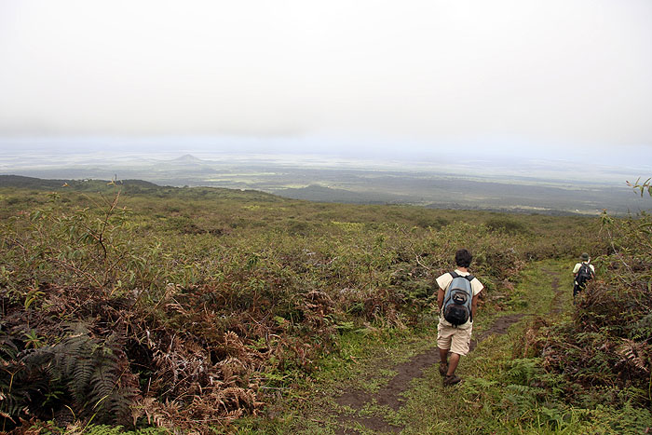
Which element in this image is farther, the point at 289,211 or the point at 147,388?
the point at 289,211

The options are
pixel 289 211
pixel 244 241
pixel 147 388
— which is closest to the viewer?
pixel 147 388

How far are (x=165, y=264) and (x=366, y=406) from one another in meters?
4.18

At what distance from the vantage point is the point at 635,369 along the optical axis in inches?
147

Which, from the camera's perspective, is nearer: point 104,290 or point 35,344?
point 35,344

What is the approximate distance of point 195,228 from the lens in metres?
23.8

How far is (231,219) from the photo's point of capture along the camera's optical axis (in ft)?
93.6

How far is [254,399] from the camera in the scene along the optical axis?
14.3ft

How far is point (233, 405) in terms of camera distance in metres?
4.31

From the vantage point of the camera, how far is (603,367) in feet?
13.4

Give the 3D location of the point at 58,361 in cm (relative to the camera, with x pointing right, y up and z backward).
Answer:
(-269, -145, -340)

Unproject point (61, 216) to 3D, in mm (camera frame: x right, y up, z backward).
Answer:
(-4103, 14, -5250)

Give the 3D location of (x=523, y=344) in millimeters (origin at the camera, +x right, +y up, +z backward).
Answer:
(3161, -2023, -5414)

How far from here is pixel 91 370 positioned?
11.5ft

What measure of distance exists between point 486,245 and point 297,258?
26.2 ft

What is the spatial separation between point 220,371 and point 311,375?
1.46 meters

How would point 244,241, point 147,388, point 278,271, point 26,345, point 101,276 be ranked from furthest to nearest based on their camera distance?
point 244,241, point 278,271, point 101,276, point 147,388, point 26,345

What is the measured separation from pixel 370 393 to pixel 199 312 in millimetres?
2863

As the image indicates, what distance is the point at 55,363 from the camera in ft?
11.3

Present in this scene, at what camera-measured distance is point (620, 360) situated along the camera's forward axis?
3799mm

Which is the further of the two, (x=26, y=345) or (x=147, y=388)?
(x=147, y=388)

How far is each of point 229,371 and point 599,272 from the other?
508 centimetres

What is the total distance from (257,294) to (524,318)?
21.5ft
